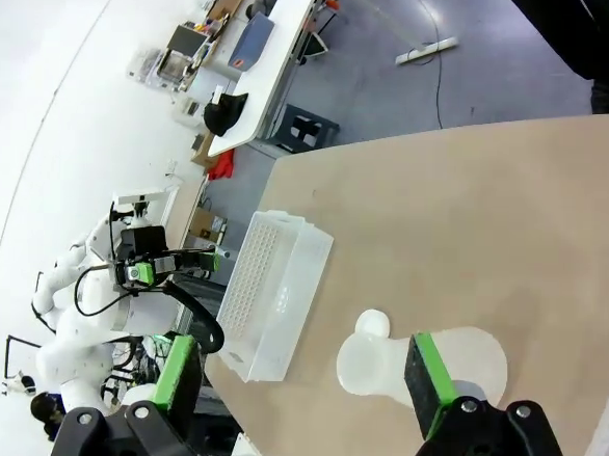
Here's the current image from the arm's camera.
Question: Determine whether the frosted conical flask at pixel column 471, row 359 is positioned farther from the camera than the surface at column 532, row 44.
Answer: no

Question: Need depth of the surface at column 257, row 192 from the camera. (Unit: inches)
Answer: About 136.7 inches.

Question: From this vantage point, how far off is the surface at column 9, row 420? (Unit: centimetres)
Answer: That's 252.5 centimetres.

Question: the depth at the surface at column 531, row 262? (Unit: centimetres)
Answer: Maybe 33.8 centimetres.

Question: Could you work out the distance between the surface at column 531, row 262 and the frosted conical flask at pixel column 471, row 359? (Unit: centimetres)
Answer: Roughly 12.1 centimetres.

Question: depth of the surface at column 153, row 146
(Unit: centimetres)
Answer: Looks like 388.2 centimetres.

